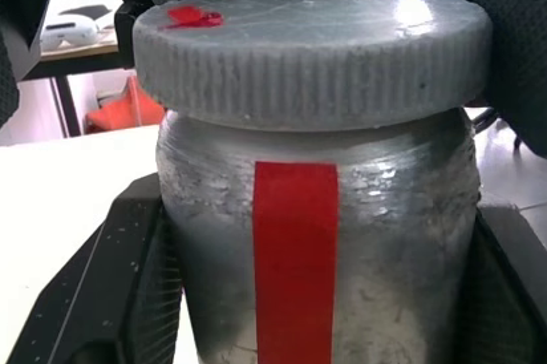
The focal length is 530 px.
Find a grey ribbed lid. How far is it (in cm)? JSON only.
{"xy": [308, 57], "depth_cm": 5.7}
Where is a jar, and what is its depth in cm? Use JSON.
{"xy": [303, 283], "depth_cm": 6.4}
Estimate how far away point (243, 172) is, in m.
0.064
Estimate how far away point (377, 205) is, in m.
0.062
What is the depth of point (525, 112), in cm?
6.4
